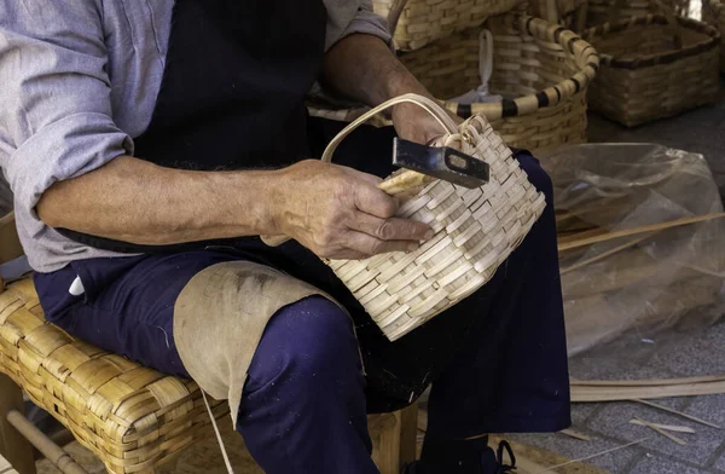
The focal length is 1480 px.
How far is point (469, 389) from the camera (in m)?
1.907
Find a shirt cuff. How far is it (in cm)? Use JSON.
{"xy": [63, 155], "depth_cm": 158.5}
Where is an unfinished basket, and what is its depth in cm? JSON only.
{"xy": [453, 227], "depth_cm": 157.5}
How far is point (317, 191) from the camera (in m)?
1.545
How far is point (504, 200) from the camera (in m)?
1.648
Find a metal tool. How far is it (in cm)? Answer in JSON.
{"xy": [424, 172], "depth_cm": 146.6}
